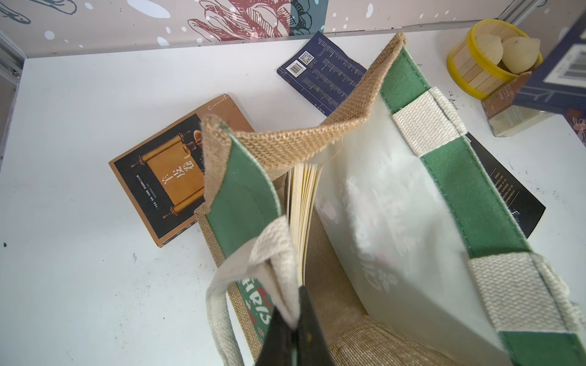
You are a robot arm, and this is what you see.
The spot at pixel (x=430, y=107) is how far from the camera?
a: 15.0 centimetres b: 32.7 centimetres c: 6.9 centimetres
a
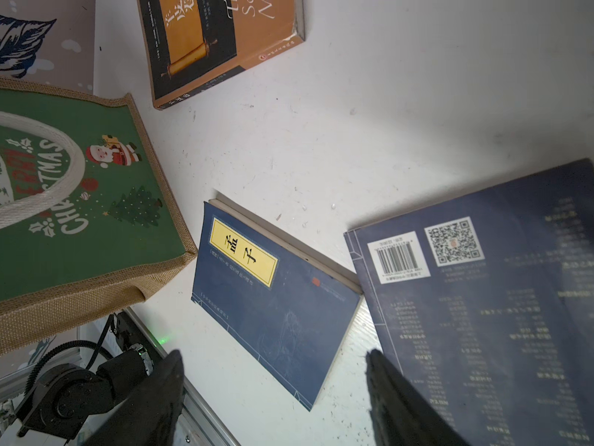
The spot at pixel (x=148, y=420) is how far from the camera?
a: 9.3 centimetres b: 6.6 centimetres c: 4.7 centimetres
b
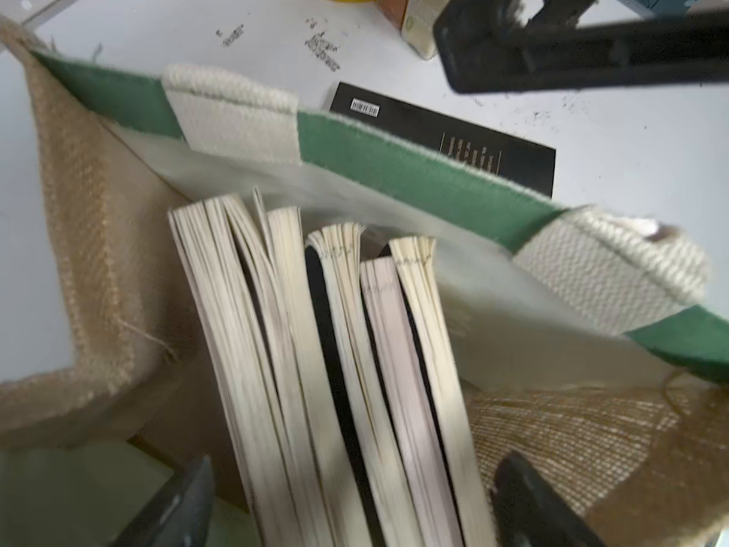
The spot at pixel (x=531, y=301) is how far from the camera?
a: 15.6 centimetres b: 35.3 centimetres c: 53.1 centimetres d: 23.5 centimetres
a
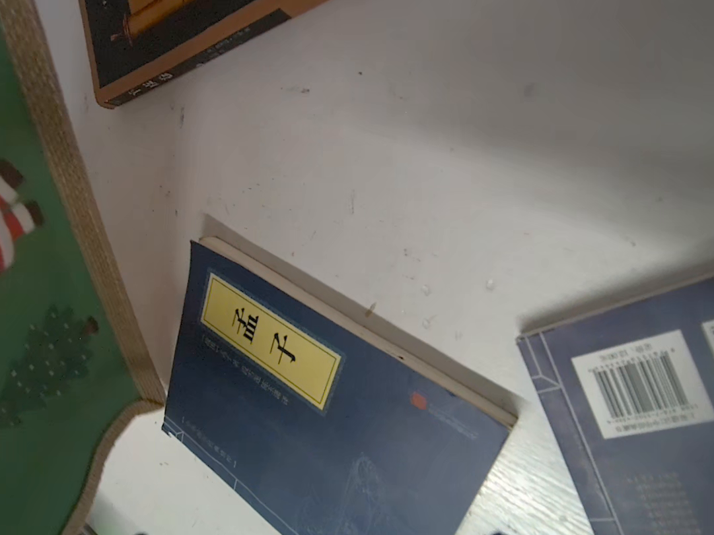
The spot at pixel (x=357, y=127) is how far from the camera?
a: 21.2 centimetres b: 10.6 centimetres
a
